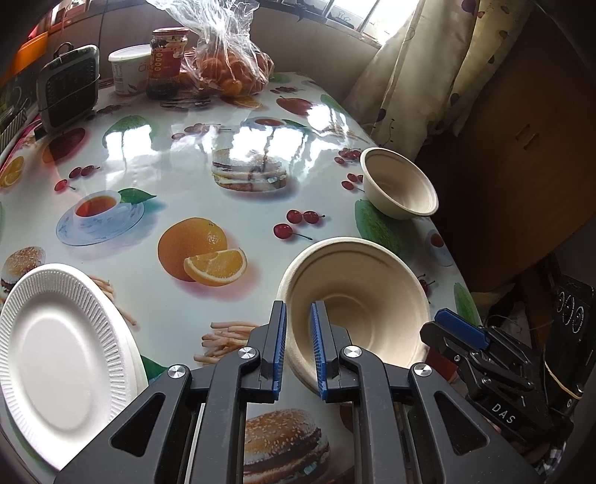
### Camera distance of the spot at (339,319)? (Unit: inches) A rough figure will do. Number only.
8

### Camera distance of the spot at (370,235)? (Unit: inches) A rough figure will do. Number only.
11

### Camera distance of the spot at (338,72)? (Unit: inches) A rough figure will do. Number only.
23

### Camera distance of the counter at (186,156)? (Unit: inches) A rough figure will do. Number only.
9

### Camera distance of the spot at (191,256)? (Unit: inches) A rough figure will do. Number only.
7

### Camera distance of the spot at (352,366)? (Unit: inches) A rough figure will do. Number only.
3

